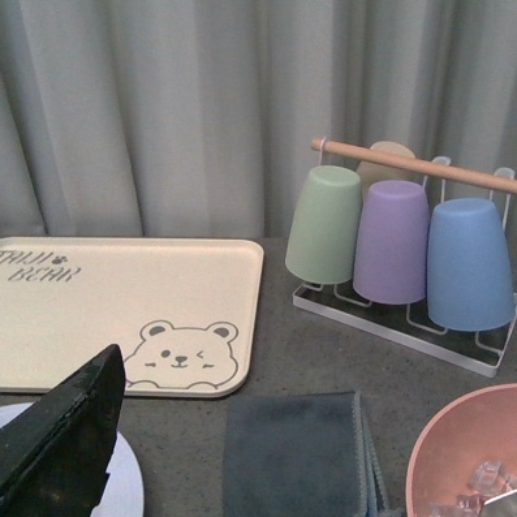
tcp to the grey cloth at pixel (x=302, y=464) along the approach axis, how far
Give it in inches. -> 7.6
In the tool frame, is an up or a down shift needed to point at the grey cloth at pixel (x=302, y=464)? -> down
